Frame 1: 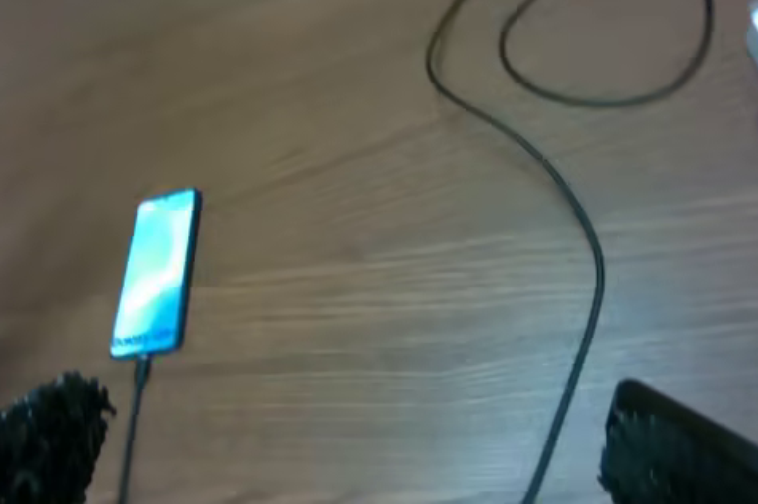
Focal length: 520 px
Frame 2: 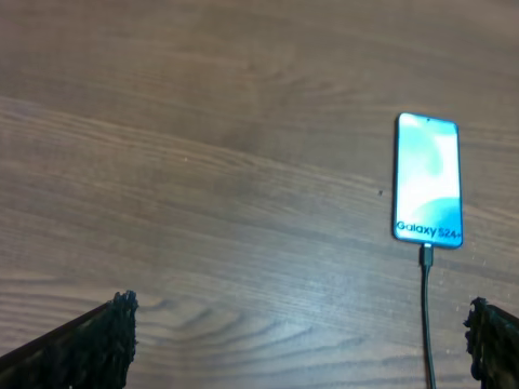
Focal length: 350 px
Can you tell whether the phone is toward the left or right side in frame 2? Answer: Right
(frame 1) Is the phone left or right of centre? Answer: Left
